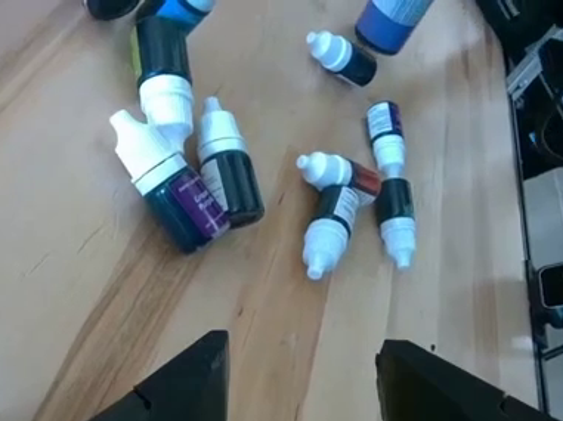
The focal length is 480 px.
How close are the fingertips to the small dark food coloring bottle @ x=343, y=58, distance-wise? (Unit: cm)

14.2

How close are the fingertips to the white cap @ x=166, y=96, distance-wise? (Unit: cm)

7.6

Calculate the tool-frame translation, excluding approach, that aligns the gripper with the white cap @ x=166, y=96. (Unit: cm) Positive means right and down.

(-3.6, -5.5)

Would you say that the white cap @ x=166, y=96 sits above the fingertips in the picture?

yes

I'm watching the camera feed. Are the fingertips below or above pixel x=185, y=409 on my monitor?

above

